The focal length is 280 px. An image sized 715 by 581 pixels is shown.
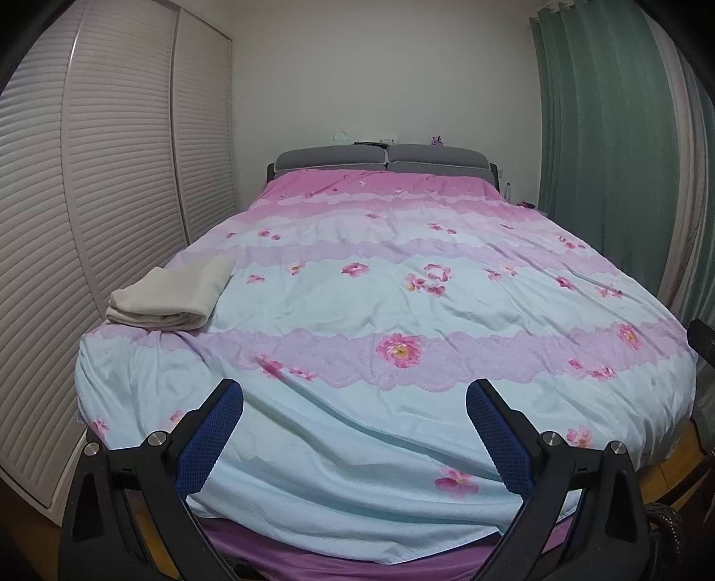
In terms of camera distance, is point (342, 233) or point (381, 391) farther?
point (342, 233)

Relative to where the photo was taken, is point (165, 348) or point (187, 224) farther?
point (187, 224)

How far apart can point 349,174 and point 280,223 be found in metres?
0.879

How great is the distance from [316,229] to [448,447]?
2.596ft

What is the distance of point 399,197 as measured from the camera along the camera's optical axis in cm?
133.8

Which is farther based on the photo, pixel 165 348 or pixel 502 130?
pixel 502 130

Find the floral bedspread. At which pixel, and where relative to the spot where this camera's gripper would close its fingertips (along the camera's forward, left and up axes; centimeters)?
(380,277), offset (47.6, -5.8, 9.4)

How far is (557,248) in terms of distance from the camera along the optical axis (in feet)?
2.465

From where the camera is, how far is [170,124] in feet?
3.923

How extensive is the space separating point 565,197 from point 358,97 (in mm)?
1993

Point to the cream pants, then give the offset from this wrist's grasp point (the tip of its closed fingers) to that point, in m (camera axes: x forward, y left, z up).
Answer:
(168, 297), offset (0.384, 0.416, 0.049)

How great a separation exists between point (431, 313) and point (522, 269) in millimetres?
358

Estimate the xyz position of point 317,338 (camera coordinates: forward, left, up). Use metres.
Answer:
(0.477, 0.064, -0.061)

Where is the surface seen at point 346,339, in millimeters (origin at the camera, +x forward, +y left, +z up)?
(473, 13, -61)

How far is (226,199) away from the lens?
2151 millimetres

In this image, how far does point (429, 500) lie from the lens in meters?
0.216

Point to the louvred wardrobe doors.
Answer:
(90, 188)

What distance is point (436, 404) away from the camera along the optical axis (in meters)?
0.326

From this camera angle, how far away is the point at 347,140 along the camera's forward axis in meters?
2.113

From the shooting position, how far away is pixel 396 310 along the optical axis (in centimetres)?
53.5
